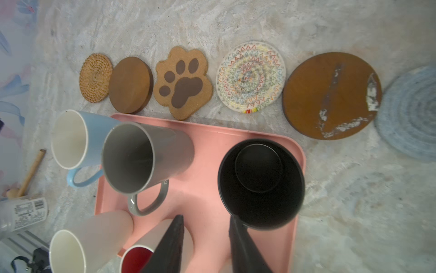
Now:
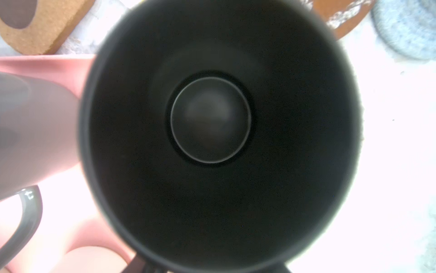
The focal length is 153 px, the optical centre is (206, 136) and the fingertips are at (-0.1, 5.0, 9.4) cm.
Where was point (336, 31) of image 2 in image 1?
[343, 133]
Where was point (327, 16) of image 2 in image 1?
[336, 124]
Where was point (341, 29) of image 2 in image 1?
[347, 132]
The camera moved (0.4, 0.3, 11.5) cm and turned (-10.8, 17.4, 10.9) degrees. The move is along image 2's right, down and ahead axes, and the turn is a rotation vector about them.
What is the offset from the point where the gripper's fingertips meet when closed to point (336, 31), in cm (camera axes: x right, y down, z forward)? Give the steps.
In image 1: (343, 133)
Lens distortion: small
Without the rotation = (343, 133) rotated by (10.8, -17.4, -10.9) degrees = (274, 89)
Parallax in x = 274 - 336 = -62 px
Pixels from centre = 274 - 206 = 68 px
Depth = (focal length × move right - pixels from centre × move ahead) / parallax = (153 × 0.4 - 68 × 11.5) / (-62) = (61.2 - 782) / (-62) = -720.8 / (-62) = 11.6 cm
Right of the camera ≈ 9.9 cm
Down from the camera ≈ -7.5 cm
From the fingertips = (right, down, depth) - fingertips = (9.9, -7.5, 11.6) - (-0.1, 5.0, 9.4) = (10.0, -12.5, 2.2) cm
Between the fingers? no
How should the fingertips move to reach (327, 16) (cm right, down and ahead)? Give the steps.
In image 1: (336, 124)
Lens distortion: small, but non-square pixels can throw off triangulation
Depth by eye ≈ 11.4 cm
Right of the camera ≈ 9.0 cm
Down from the camera ≈ -8.4 cm
From the fingertips = (right, down, depth) - fingertips = (9.0, -8.4, 11.4) - (-0.1, 5.0, 9.4) = (9.1, -13.4, 2.0) cm
Between the fingers? no
